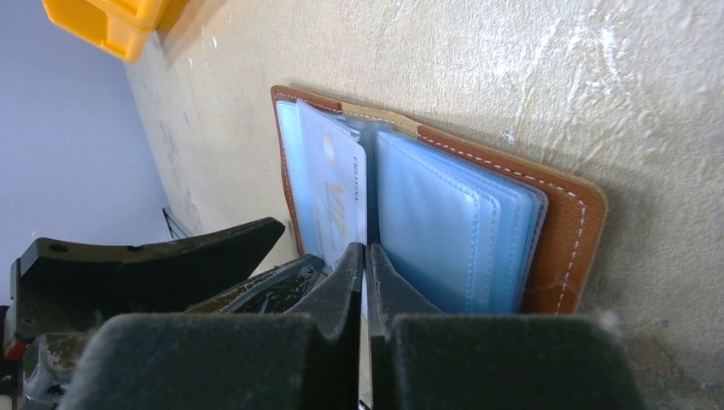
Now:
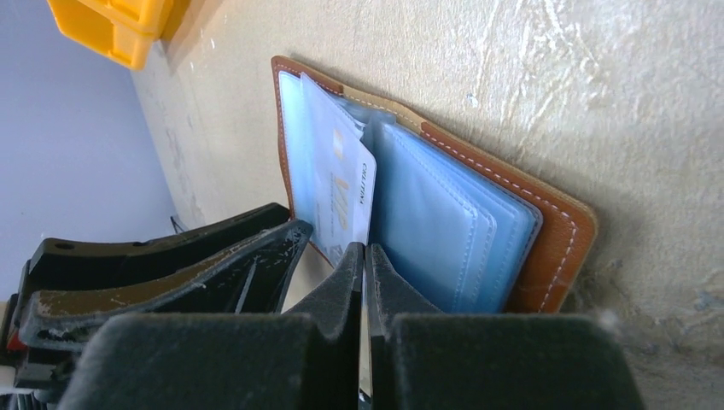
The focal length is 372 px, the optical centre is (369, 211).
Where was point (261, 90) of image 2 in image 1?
[268, 97]
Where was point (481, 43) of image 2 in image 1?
[523, 80]
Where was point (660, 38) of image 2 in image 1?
out of view
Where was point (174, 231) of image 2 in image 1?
[167, 225]
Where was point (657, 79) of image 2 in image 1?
out of view
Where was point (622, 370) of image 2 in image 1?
on the gripper
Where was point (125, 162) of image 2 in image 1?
[115, 152]
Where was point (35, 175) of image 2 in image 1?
[21, 164]
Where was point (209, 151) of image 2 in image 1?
[207, 150]
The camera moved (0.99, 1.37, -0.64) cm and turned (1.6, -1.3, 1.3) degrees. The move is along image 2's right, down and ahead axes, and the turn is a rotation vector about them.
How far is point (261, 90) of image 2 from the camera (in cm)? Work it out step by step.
Same point in image 1: (268, 97)
Lens distortion: small
Without the rotation = (268, 97) rotated by (-1.6, 1.3, -1.3) degrees = (275, 111)
Parallax in y = 111 - 90 = 21 px
Pixels from centre = 111 - 211 = -100 px
Depth = (focal length * move down - pixels from centre * move ahead) / parallax = (372 * 1.37 - (-100) * (-0.64)) / 21 = (509.64 - 64) / 21 = 445.64 / 21 = 21.2 cm
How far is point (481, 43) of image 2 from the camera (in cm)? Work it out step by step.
Same point in image 1: (523, 80)
Lens distortion: small
Without the rotation = (523, 80) rotated by (-1.6, 1.3, -1.3) degrees = (529, 87)
Parallax in x = 529 - 481 = 48 px
Pixels from centre = 529 - 369 = 160 px
Depth = (focal length * move right - pixels from centre * move ahead) / parallax = (372 * 0.99 - 160 * (-0.64)) / 48 = (368.28 - (-102.4)) / 48 = 470.68 / 48 = 9.8 cm
